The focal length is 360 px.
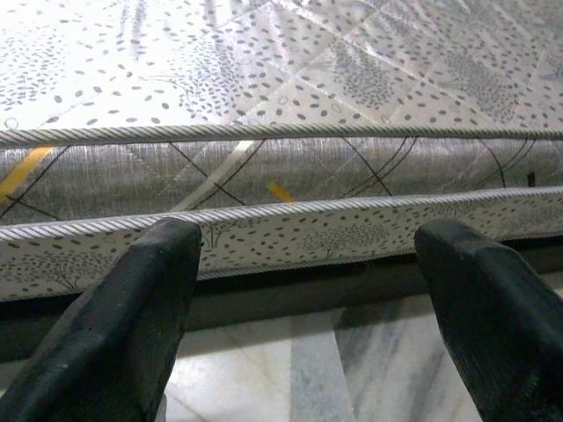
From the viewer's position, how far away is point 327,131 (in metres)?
0.303

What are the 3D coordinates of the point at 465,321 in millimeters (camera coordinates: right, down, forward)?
(39, 24, 76)

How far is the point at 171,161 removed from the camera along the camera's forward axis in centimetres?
27.3

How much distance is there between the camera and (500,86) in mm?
403

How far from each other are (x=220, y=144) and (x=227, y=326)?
409mm

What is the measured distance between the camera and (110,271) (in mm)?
68

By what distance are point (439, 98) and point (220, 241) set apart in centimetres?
26.5

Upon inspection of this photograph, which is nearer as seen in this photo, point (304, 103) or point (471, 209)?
point (304, 103)

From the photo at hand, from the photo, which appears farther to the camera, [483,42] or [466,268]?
[483,42]

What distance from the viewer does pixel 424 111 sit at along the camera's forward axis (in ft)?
1.150

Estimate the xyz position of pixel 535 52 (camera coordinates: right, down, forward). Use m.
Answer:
(0.329, -0.203, 0.464)

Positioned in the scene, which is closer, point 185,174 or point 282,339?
point 185,174

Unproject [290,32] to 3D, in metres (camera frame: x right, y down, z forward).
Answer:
(0.009, -0.188, 0.381)

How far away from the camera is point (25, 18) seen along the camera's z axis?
0.315m

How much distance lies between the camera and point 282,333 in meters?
0.616

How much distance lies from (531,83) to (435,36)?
12.4 cm

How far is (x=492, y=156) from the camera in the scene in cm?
35.5

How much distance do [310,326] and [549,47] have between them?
547 mm

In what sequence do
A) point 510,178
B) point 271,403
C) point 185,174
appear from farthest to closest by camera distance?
1. point 271,403
2. point 510,178
3. point 185,174

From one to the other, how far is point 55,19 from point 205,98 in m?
0.161

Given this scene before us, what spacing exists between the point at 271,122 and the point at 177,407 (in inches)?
17.97

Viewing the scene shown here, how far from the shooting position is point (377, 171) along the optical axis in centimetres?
32.8

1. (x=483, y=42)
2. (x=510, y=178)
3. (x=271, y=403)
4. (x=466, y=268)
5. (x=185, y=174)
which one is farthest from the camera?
(x=271, y=403)
